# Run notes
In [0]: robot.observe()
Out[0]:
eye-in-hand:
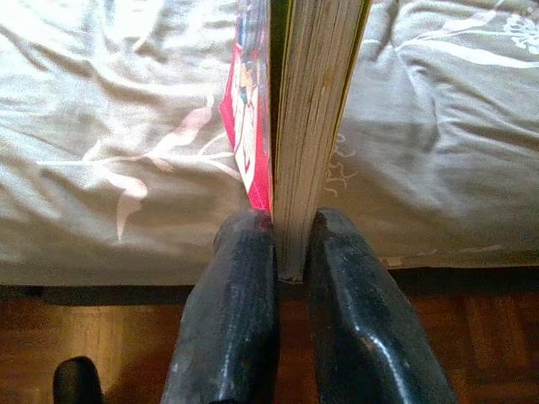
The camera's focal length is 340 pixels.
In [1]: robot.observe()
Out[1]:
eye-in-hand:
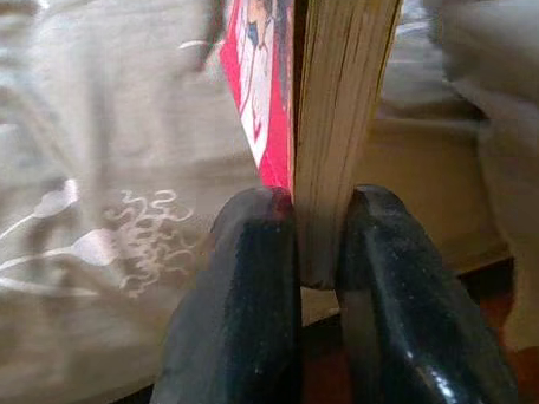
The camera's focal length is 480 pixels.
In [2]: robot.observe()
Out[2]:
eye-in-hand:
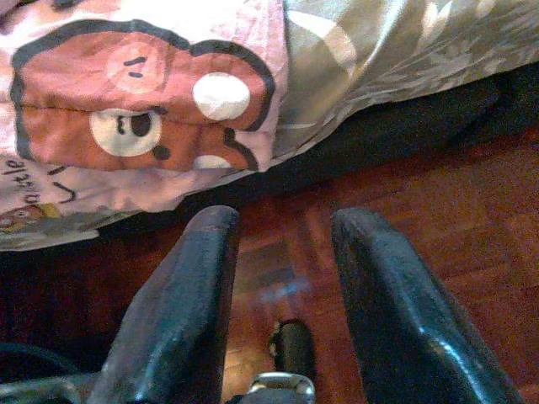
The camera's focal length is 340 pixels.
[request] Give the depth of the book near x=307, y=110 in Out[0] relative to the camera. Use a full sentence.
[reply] Relative to the camera, the book near x=307, y=110 in Out[0] sits at a depth of 7.3 centimetres.
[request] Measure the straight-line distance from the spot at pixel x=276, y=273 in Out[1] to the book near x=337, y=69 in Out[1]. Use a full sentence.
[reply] In the real scene, the spot at pixel x=276, y=273 in Out[1] and the book near x=337, y=69 in Out[1] are separated by 3.3 centimetres, point to point.
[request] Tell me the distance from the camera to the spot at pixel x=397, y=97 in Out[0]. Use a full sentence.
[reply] The estimated depth of the spot at pixel x=397, y=97 in Out[0] from the camera is 29.4 centimetres.
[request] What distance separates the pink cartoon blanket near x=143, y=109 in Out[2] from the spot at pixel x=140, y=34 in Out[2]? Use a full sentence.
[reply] The 3D distance between the pink cartoon blanket near x=143, y=109 in Out[2] and the spot at pixel x=140, y=34 in Out[2] comes to 5.6 centimetres.
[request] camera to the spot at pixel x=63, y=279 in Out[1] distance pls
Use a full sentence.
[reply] The spot at pixel x=63, y=279 in Out[1] has a depth from the camera of 28.0 centimetres.
